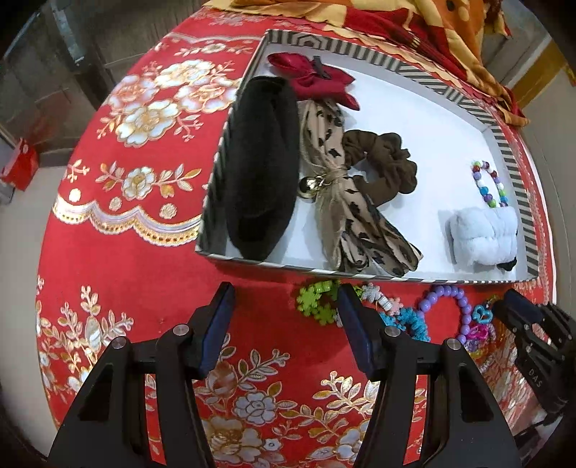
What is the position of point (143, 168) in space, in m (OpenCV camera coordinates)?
(-0.110, -0.052, 0.141)

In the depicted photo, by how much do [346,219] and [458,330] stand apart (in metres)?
0.142

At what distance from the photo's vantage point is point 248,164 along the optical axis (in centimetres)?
9.6

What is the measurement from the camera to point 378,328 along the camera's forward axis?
80 millimetres

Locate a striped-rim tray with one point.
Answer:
[359, 53]

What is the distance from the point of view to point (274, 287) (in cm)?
12.9

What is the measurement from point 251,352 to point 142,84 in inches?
10.64

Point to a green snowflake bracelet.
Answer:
(317, 295)

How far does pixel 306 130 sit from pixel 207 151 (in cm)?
7.3

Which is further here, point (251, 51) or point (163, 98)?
point (251, 51)

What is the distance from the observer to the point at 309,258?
5.22 inches

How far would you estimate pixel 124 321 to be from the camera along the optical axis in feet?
0.369

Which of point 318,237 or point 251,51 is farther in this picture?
point 251,51

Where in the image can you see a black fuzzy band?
(258, 161)

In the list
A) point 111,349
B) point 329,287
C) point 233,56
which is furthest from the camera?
point 233,56

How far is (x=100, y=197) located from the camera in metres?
0.130

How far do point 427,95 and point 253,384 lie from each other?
0.338 metres

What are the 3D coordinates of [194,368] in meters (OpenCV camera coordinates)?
(-0.031, 0.045, 0.061)

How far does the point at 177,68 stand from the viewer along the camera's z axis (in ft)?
0.570

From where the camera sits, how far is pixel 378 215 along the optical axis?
106 mm
